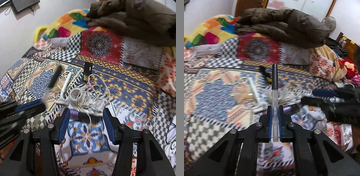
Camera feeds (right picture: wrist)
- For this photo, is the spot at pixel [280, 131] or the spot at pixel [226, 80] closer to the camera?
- The spot at pixel [280, 131].
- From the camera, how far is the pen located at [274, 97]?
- 5.0 in.
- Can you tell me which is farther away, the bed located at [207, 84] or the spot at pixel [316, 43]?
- The spot at pixel [316, 43].
